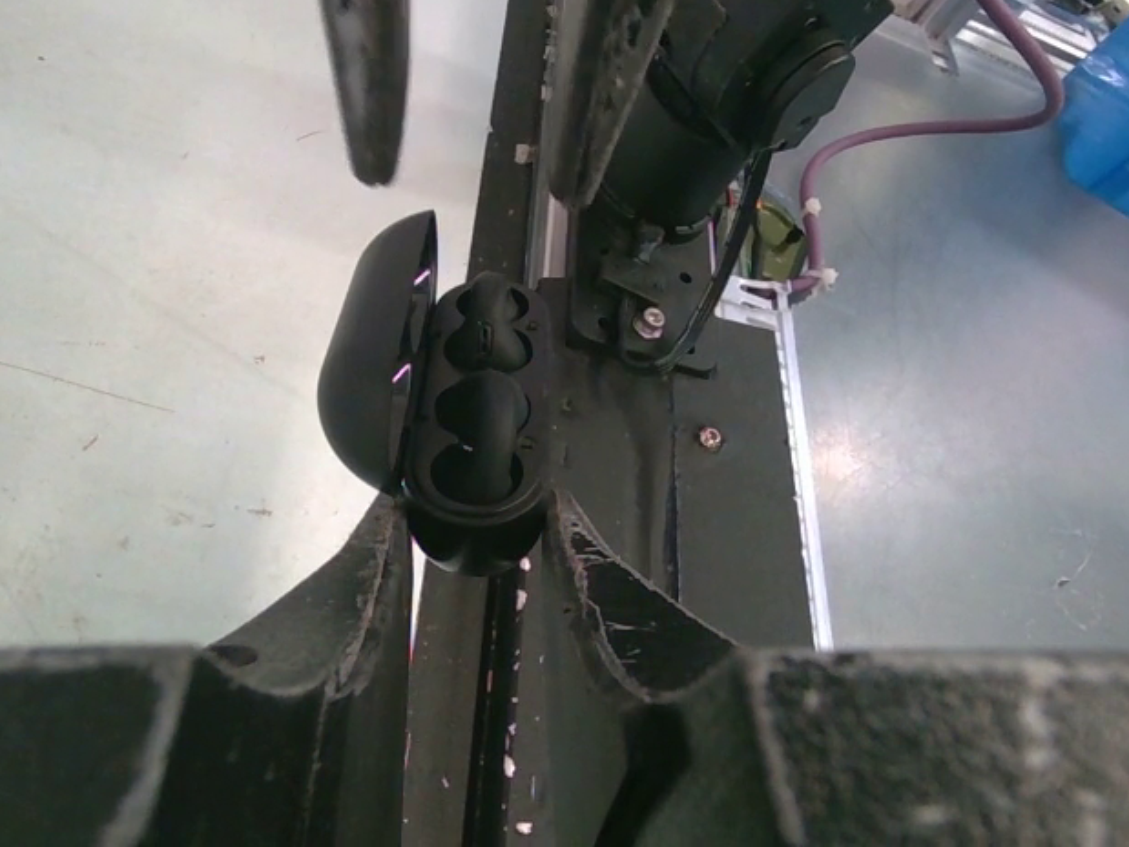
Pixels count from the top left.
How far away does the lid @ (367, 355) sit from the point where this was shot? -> around 5.0 inches
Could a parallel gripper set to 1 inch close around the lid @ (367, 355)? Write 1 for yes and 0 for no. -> 1
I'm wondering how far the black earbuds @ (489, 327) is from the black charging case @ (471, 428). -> around 0.9 inches
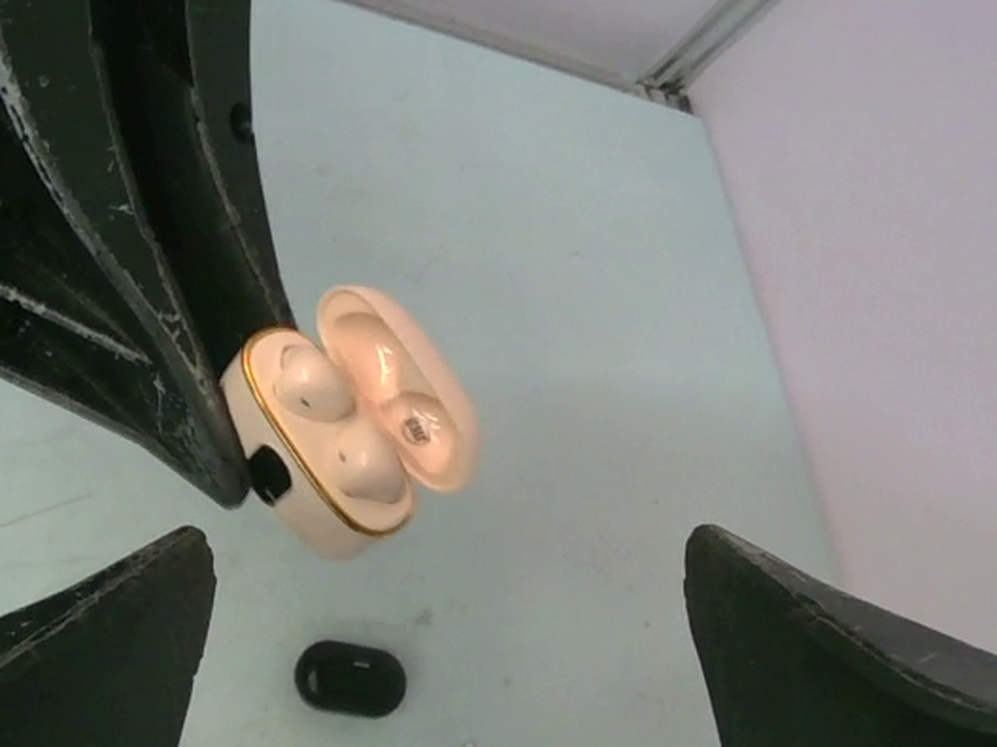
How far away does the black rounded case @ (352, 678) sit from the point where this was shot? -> around 17.9 inches
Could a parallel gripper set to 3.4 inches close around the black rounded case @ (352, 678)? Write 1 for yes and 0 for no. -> 1
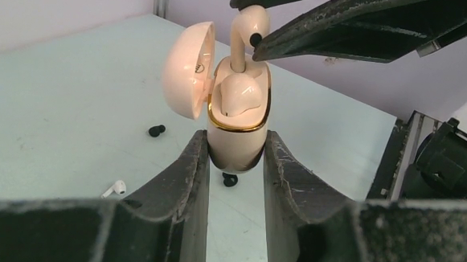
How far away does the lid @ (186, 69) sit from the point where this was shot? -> around 4.5 inches
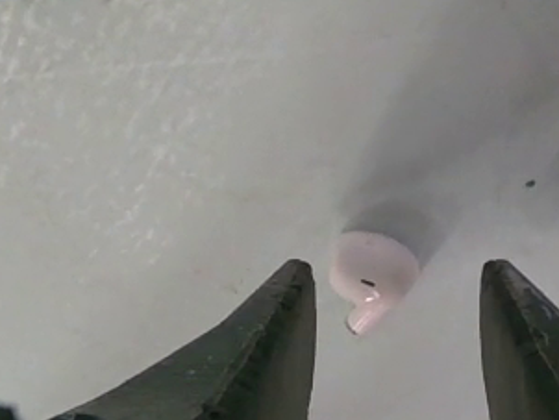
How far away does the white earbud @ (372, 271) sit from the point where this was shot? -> around 6.4 inches
